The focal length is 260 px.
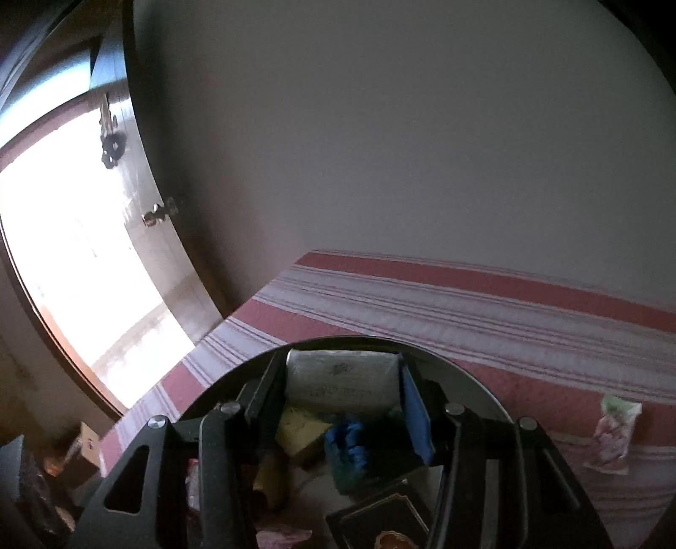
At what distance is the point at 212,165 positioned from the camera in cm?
56.0

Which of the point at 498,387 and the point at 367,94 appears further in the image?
the point at 367,94

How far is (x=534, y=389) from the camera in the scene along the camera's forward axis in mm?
168

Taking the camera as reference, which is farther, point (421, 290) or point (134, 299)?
point (134, 299)

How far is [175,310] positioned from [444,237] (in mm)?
1282

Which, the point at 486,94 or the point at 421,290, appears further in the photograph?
the point at 421,290

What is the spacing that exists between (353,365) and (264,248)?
577mm

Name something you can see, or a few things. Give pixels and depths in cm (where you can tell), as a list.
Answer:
- pink floral sachet (613, 435)
- red-and-white striped cloth (486, 313): 26.3 cm

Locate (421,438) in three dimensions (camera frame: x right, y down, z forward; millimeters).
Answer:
(28, 50, 76)

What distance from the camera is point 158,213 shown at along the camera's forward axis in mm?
587

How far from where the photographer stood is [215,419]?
7.2 centimetres

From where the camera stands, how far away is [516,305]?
0.837 feet

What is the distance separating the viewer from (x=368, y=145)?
0.34 metres

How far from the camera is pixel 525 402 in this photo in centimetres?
16.3

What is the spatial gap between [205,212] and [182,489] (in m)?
0.80

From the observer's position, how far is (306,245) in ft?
1.78

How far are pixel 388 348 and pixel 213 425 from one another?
142 mm

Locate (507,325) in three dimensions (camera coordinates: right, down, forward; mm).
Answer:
(179, 37, 238)
